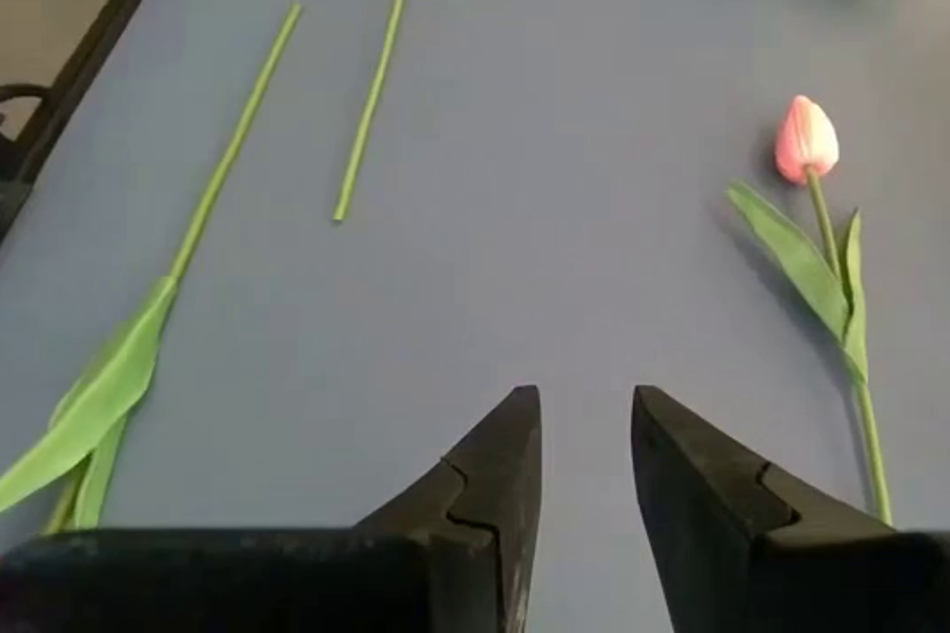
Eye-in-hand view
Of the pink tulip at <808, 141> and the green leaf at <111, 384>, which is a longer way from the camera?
The pink tulip.

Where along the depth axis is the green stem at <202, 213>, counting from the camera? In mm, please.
258 millimeters.

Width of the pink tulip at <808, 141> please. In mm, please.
32 millimeters.

